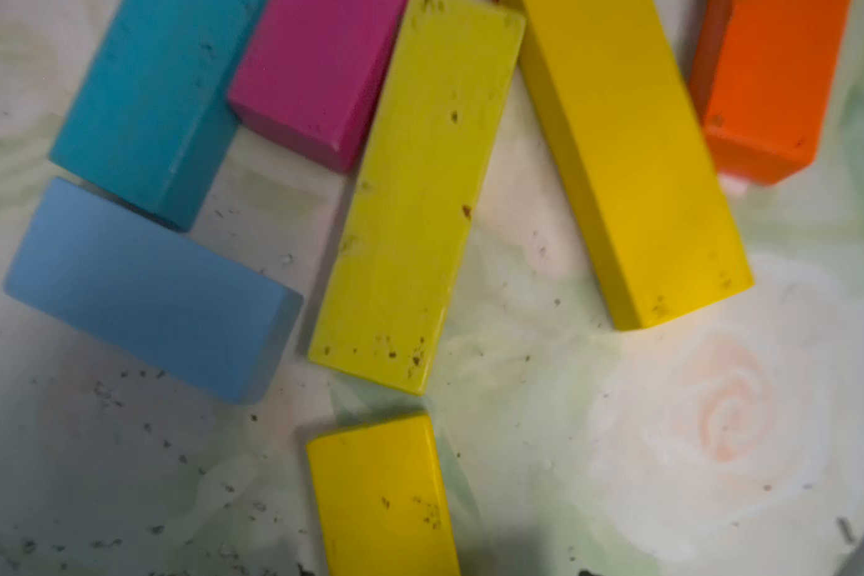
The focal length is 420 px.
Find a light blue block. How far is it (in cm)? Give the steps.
Position in the image: (105, 271)
Opposite edges: (126, 351), (182, 236)
Size in pixels = sqrt((182 - 126)**2 + (351 - 236)**2) = 128 px
Actual size ~ 2.7 cm
Distance = focal length * actual size / size in pixels = 420 * 2.7 / 128 = 8.9 cm
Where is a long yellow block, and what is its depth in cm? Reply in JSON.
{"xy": [376, 471], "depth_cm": 9.7}
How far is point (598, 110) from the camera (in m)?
0.097
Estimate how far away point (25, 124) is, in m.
0.107
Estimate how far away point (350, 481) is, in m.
0.097
